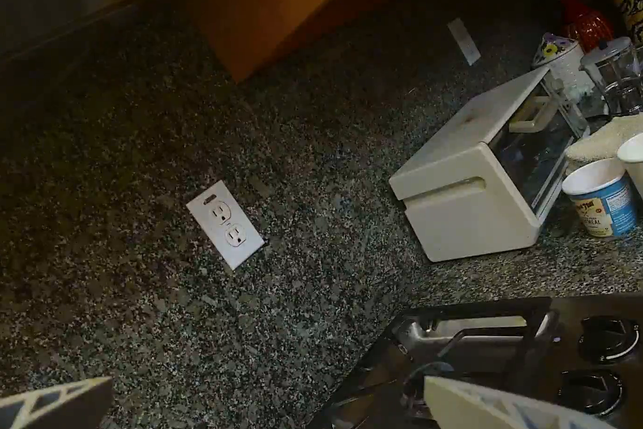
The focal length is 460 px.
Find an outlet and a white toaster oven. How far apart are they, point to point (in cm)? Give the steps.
Outlet: at (215, 209), depth ≈ 64.2 cm
White toaster oven: at (478, 190), depth ≈ 69.1 cm
Gap across the image ≈ 40.1 cm
Depth gap = 69.1 - 64.2 = 4.9 cm
Straight-line distance = sqrt(gap across the image^2 + depth gap^2) = sqrt(40.1^2 + 4.9^2) = 40.4 cm
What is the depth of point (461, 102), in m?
0.989
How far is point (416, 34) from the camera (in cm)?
93.7
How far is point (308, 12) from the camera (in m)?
0.526
